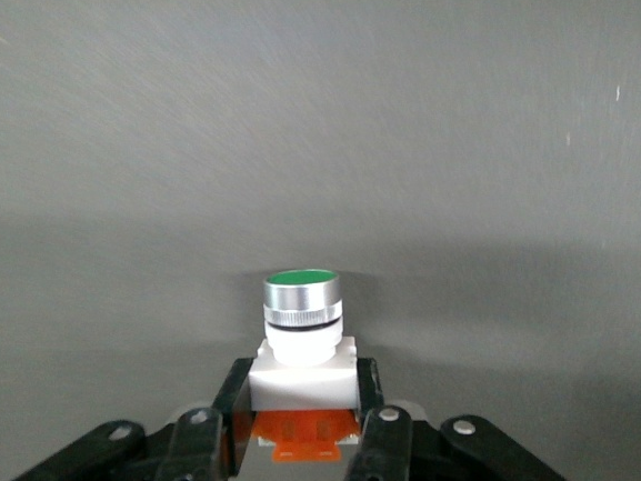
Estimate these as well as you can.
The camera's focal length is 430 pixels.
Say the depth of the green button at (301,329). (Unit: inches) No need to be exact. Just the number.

6

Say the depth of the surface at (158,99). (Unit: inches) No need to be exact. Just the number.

7

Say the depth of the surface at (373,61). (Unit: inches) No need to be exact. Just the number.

7

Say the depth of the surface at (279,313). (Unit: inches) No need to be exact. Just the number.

6

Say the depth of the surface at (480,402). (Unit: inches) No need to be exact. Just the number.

7

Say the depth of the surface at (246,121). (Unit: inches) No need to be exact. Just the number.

7

